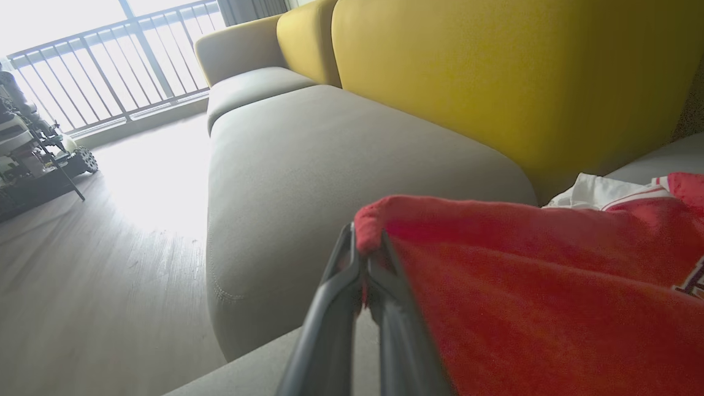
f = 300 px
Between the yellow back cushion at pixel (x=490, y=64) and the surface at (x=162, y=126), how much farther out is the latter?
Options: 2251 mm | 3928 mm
2251 mm
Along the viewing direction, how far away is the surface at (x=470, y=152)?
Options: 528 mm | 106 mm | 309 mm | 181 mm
528 mm
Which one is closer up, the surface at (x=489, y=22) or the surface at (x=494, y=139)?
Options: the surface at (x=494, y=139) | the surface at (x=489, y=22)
the surface at (x=489, y=22)
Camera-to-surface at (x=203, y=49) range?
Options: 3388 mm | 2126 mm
2126 mm
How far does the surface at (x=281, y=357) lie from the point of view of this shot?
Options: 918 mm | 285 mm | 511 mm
285 mm
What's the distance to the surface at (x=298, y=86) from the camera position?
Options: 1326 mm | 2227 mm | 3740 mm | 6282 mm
1326 mm
